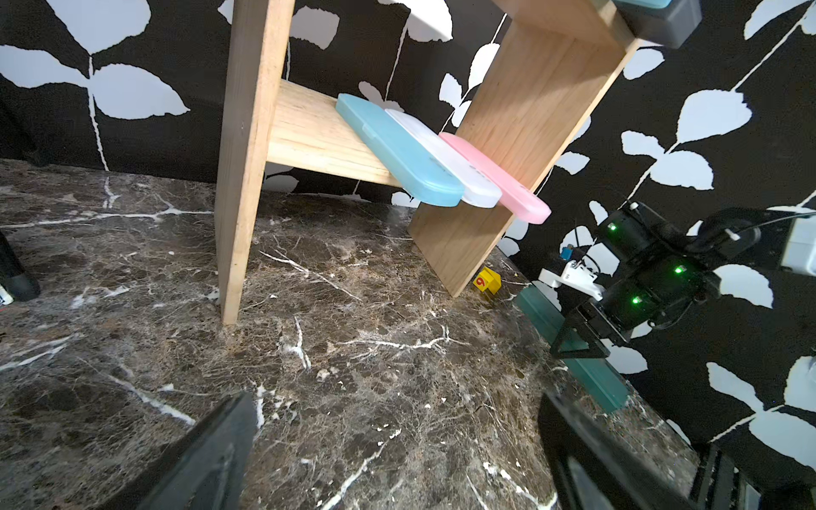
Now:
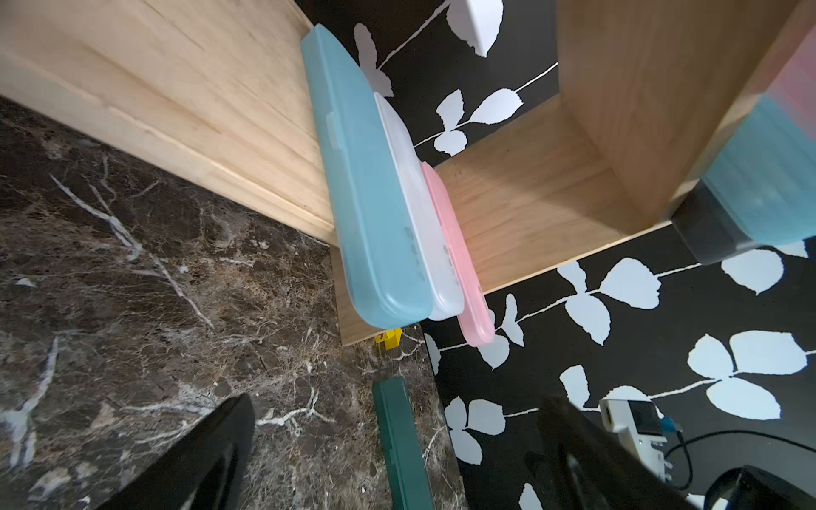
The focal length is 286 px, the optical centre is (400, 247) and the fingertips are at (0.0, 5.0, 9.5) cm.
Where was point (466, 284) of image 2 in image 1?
[502, 183]
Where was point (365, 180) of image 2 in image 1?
[393, 143]
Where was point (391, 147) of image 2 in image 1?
[406, 129]
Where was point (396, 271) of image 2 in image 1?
[429, 173]
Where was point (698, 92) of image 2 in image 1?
out of view
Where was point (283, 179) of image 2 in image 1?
[356, 158]
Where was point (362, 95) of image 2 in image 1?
[377, 112]
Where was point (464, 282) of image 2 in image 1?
[500, 182]
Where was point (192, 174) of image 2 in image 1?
[322, 168]
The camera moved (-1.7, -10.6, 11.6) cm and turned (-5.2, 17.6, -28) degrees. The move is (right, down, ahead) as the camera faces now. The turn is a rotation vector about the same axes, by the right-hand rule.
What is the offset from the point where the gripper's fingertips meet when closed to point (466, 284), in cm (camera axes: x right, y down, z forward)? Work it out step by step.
Same point in image 1: (502, 183)
Lens distortion: small, but non-square pixels can throw off triangulation
Depth ~ 30.2 cm
Right of the camera ~ 6.9 cm
Down from the camera ~ 3.6 cm
Offset = (right, down, depth) - fingertips = (6.9, 3.6, 30.2) - (0.0, 5.0, 9.5) = (6.9, -1.4, 20.7) cm
Between the fingers? no
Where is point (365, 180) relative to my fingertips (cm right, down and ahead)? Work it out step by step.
Same point in image 1: (393, 143)
Lens distortion: small, but non-square pixels can throw off triangulation
Depth ~ 17.3 cm
Right of the camera ~ -2.2 cm
Down from the camera ~ -3.8 cm
Offset = (right, down, depth) - fingertips = (-2.2, -3.8, 17.3) - (0.0, 5.0, 9.5) = (-2.2, -8.8, 7.8) cm
Between the fingers? no
